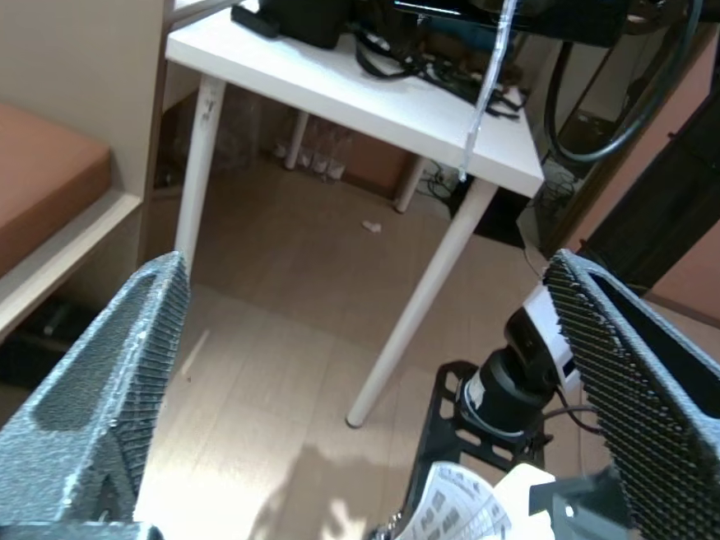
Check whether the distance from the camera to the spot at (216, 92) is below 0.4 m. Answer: no
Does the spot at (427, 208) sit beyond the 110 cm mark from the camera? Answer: yes
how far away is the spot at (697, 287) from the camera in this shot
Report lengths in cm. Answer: 198.5 cm
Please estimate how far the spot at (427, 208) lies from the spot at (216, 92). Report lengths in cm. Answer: 136.2 cm
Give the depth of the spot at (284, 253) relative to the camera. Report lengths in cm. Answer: 161.7 cm
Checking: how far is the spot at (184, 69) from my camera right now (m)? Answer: 0.871 m
